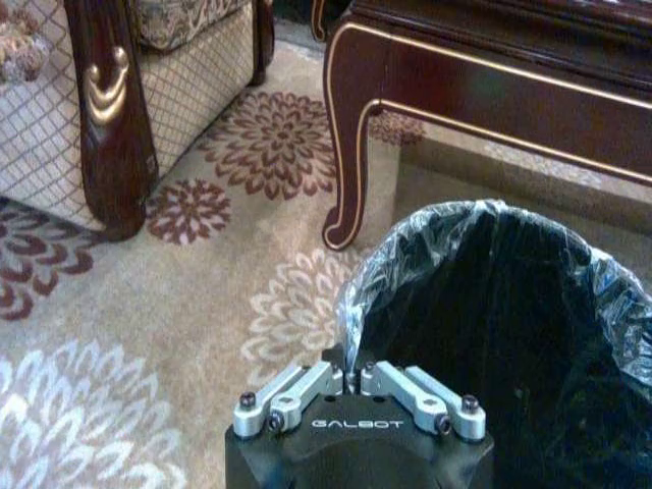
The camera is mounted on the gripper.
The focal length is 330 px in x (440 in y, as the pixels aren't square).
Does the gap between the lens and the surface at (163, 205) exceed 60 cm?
Yes.
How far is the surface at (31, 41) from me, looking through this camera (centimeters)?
Around 45.5 cm.
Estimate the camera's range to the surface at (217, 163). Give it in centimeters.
Around 102.4 cm.
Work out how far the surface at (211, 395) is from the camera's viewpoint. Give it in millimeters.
Around 596 mm.
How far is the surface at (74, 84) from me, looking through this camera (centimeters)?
Around 59.3 cm.
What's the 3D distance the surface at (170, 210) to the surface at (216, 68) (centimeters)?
Around 38.3 cm.
